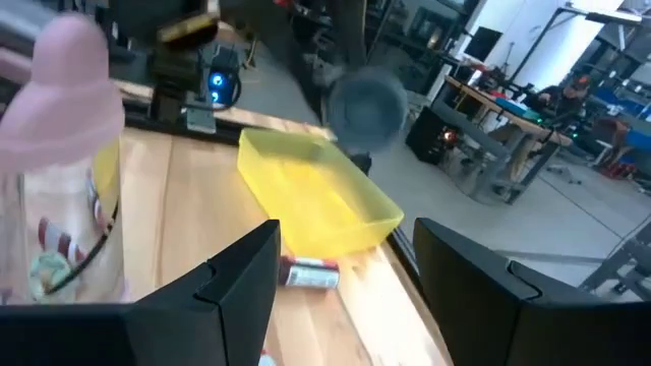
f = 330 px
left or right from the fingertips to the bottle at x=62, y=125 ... left
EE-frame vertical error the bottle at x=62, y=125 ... up 2.2cm
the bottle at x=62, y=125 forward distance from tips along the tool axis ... 7.3cm
